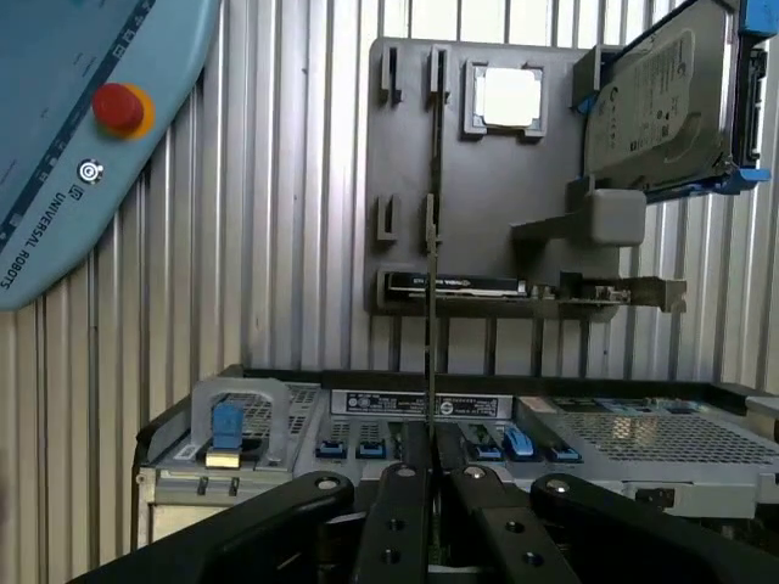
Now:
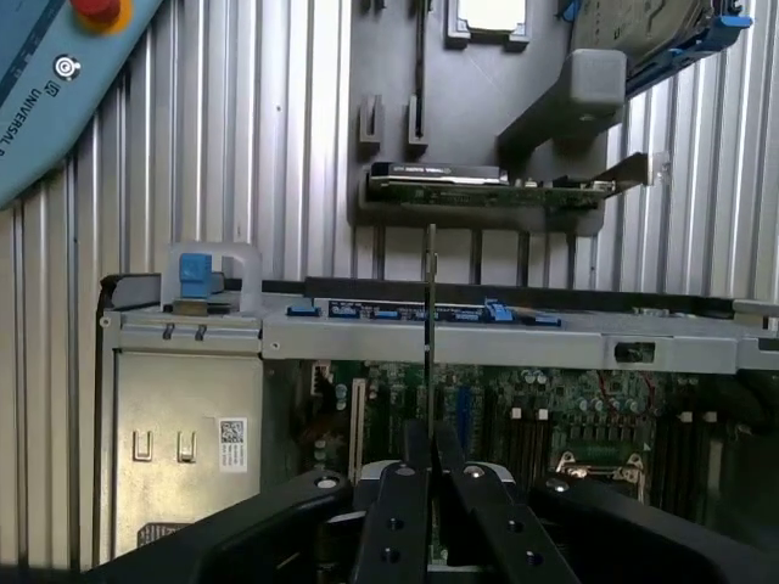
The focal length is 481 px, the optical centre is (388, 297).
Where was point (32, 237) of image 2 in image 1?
[53, 328]
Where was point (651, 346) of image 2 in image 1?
[671, 491]
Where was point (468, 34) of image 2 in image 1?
[483, 130]
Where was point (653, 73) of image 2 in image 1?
[670, 194]
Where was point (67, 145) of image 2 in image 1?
[89, 245]
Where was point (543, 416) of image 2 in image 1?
hidden
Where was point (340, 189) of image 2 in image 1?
[356, 276]
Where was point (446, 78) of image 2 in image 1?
[461, 170]
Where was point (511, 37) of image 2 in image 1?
[526, 132]
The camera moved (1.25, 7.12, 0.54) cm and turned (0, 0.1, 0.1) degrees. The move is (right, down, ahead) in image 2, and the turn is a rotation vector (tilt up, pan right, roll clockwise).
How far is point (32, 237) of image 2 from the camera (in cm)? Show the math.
In image 1: (53, 328)
Lens distortion: small
Without the rotation = (53, 328) rotated by (0, -0.1, -0.1) degrees = (52, 329)
Parallax in y = 329 - 237 = 92 px
Pixels from centre = 329 - 297 = 32 px
Depth = (focal length * move down - pixels from centre * move ahead) / parallax = (481 * 7.12 - 32 * 0.54) / 92 = (3424.72 - 17.28) / 92 = 3407.44 / 92 = 37.0 cm
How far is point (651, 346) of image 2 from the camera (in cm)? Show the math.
In image 1: (671, 491)
Lens distortion: small
Without the rotation = (671, 491) rotated by (0, -0.1, -0.1) degrees = (670, 490)
Parallax in y = 490 - 346 = 144 px
Pixels from centre = 490 - 297 = 193 px
Depth = (focal length * move down - pixels from centre * move ahead) / parallax = (481 * 7.12 - 193 * 0.54) / 144 = (3424.72 - 104.22) / 144 = 3320.5 / 144 = 23.1 cm
